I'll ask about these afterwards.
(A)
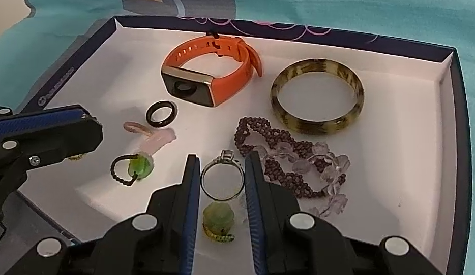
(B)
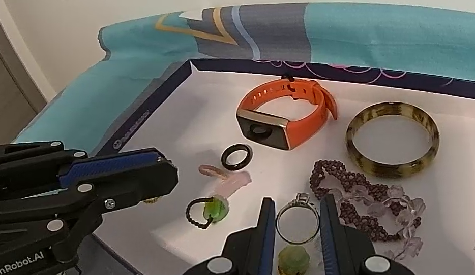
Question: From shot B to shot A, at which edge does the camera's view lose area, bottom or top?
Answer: top

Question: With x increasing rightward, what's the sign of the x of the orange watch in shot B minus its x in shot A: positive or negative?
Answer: positive

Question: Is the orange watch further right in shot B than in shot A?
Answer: yes

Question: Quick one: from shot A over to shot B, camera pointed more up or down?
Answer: up

